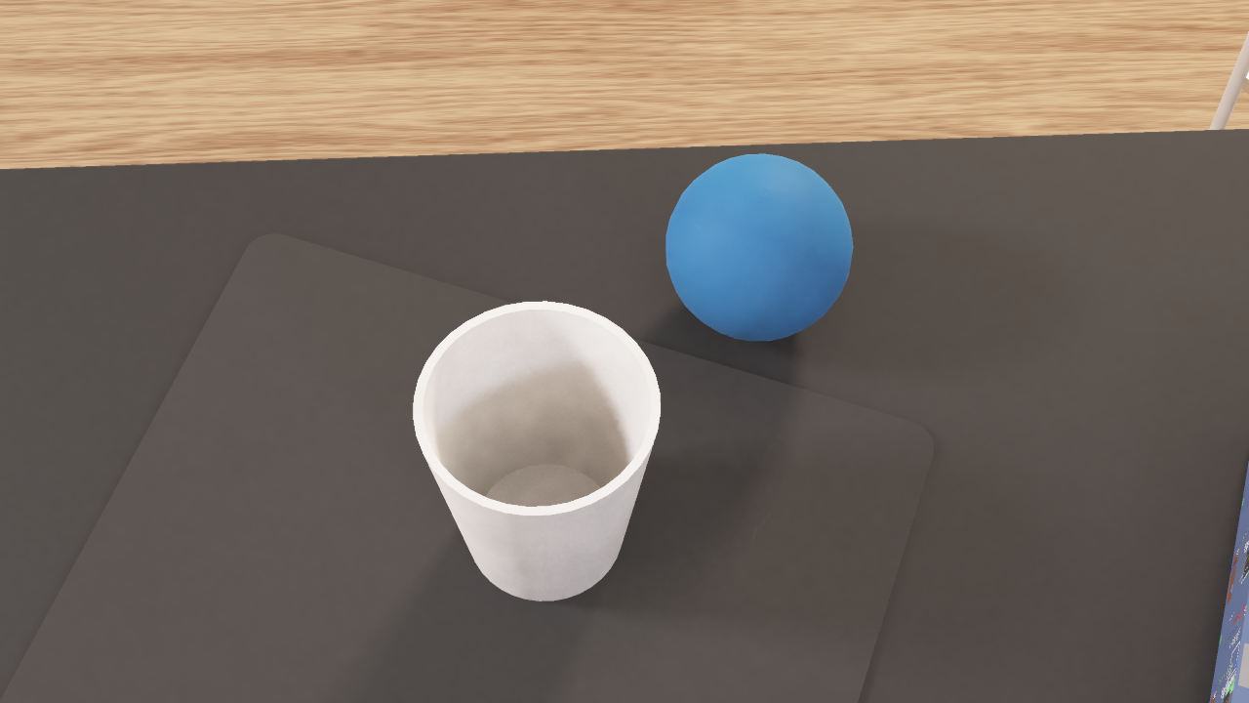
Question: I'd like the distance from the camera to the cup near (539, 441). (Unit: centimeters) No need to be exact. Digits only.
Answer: 69

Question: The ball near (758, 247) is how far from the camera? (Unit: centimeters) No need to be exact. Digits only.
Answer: 68

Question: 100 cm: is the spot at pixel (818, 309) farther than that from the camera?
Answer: No.

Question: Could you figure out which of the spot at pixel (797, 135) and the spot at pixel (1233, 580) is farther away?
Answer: spot at pixel (797, 135)

